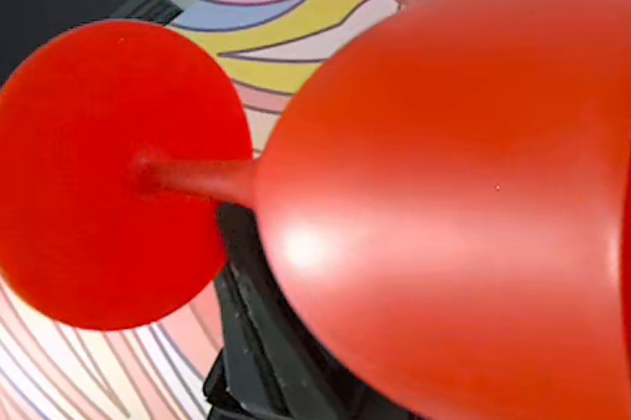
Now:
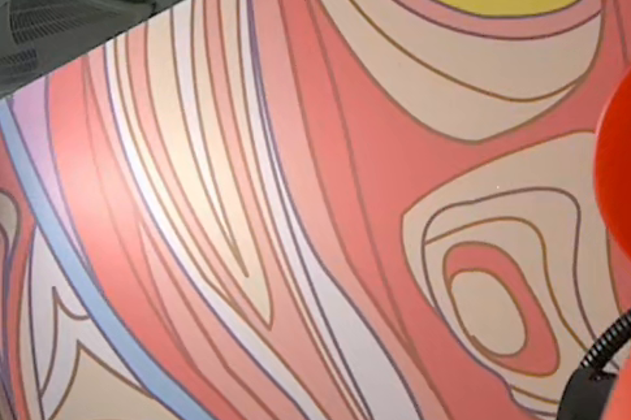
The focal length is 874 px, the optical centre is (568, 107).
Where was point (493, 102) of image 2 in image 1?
hidden
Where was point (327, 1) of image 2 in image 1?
hidden
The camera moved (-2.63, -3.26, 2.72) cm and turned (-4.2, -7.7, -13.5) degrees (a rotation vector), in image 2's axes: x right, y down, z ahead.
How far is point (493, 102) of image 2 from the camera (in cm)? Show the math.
Match in image 1: hidden, so can't triangulate
Depth by eye ≈ 78.6 cm
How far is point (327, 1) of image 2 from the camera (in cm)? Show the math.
Match in image 1: hidden, so can't triangulate
Depth by eye ≈ 80.4 cm
